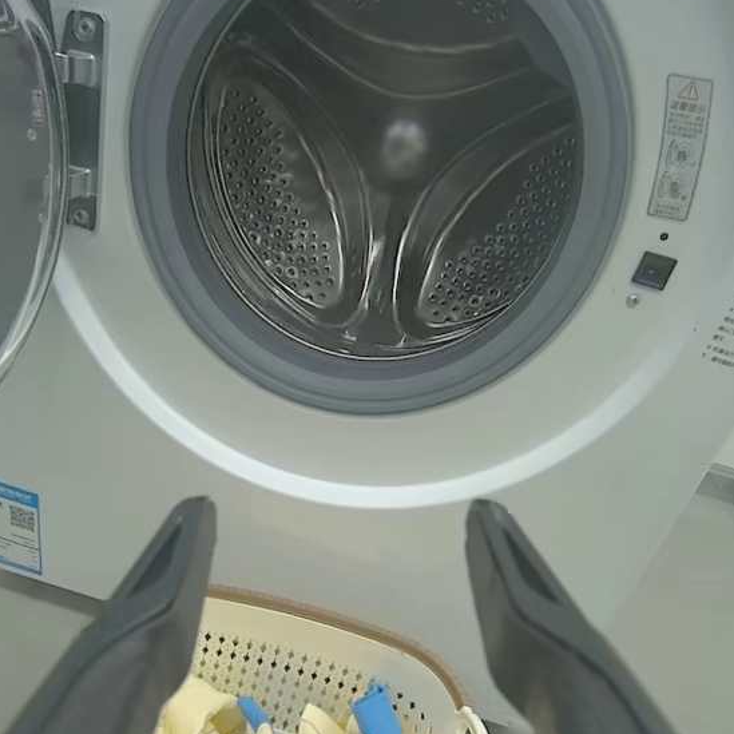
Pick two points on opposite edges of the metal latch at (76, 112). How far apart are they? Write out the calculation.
Actual span ≈ 13.4 cm
Opposite edges: (73, 223), (80, 9)
Apparent span = √((80 − 73)² + (223 − 9)²) = 214 px
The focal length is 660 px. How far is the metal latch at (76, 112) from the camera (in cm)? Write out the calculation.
Depth = focal length × actual span / apparent span = 660 × 13.4 / 214 = 41.3 cm
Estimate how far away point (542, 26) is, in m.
0.373
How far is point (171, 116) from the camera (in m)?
0.428
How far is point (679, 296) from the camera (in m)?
0.417
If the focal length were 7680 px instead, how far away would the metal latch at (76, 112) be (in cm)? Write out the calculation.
Depth = focal length × actual span / apparent span = 7680 × 13.4 / 214 = 480.9 cm
